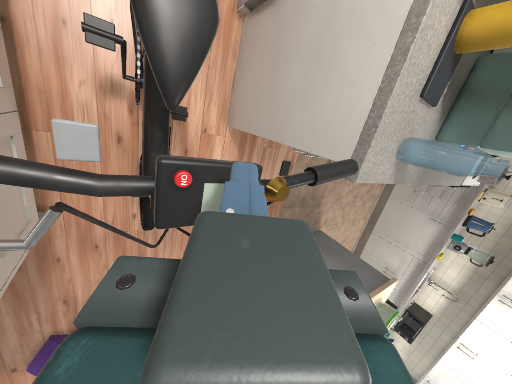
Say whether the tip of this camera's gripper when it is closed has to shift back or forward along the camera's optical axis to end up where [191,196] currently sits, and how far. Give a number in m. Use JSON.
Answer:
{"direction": "forward", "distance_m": 0.024}

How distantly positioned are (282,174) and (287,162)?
17 millimetres

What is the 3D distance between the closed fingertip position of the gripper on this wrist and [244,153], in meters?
1.216

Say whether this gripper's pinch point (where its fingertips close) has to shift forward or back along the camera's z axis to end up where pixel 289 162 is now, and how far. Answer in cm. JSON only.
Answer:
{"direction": "forward", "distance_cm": 8.8}

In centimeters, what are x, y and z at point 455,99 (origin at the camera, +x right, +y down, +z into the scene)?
(70.2, -32.6, 66.3)

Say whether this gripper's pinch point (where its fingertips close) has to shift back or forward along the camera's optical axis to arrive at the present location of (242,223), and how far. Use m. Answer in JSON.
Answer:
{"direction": "back", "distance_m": 0.120}

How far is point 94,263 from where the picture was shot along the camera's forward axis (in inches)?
43.94

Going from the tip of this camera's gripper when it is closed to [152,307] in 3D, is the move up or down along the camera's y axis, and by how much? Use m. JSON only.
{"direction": "down", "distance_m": 0.048}

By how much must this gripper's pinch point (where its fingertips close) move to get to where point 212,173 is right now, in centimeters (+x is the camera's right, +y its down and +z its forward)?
(-3.4, 0.0, 2.6)

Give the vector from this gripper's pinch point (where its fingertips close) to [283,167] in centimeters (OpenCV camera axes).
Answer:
(4.7, -1.4, 8.6)

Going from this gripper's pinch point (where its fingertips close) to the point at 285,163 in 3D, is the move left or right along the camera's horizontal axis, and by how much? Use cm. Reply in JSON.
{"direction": "right", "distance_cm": 5.0}

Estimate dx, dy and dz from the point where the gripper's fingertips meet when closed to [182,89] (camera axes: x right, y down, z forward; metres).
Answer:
(-0.138, -0.189, 0.213)

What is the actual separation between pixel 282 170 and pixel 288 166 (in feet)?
0.035

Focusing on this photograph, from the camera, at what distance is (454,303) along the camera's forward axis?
8.569 ft

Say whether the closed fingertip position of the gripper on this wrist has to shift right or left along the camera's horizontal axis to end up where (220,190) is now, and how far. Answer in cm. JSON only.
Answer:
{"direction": "left", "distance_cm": 2.8}

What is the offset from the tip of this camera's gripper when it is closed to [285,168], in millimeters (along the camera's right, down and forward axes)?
(51, -13, 88)

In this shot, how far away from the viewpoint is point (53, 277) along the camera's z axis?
1.033 meters

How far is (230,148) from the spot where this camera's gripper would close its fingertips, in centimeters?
115.9

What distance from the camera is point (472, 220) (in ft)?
7.402
